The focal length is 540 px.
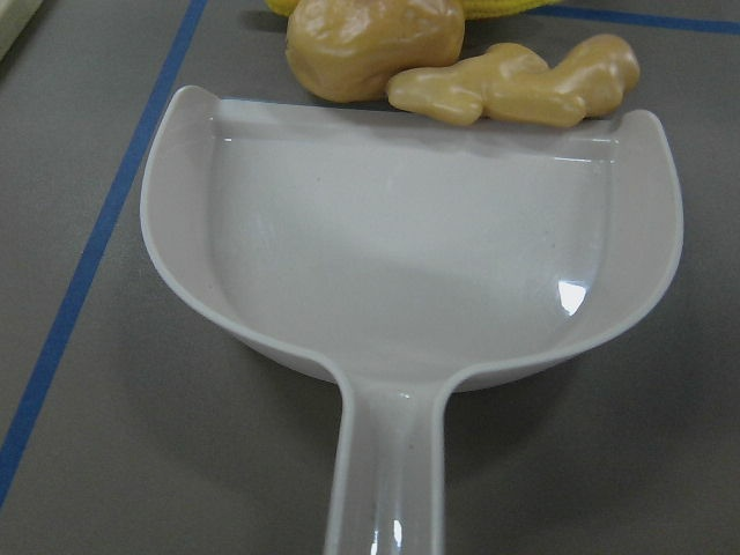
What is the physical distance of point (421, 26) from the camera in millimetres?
259

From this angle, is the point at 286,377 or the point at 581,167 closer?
the point at 286,377

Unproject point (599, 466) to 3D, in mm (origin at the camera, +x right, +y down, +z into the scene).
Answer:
(92, 74, 215)

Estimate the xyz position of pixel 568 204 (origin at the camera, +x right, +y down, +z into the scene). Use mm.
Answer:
(98, -38, 267)

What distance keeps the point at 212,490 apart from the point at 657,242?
204 mm

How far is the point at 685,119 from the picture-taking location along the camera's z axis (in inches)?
11.40

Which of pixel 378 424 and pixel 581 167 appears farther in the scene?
pixel 581 167

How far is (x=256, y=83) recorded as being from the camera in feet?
1.001

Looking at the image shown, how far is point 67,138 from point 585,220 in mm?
275

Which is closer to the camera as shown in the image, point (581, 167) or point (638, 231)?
point (638, 231)

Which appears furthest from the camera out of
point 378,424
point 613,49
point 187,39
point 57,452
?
point 187,39

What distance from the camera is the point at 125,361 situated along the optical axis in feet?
0.776

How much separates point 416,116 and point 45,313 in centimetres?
20.8

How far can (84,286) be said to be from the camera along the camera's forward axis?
0.253 meters

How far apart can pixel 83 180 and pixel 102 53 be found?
0.092 meters

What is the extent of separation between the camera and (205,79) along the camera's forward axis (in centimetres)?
30.8

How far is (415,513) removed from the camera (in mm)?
159

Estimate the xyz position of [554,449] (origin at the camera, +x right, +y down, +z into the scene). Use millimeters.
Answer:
(75, 68, 218)

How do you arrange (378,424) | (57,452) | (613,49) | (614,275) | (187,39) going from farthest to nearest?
1. (187,39)
2. (613,49)
3. (614,275)
4. (57,452)
5. (378,424)

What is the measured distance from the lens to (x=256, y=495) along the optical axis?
0.212 meters

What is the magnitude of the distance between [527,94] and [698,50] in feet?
0.424

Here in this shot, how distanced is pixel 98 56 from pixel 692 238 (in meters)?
0.339

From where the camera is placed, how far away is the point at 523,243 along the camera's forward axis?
258 mm
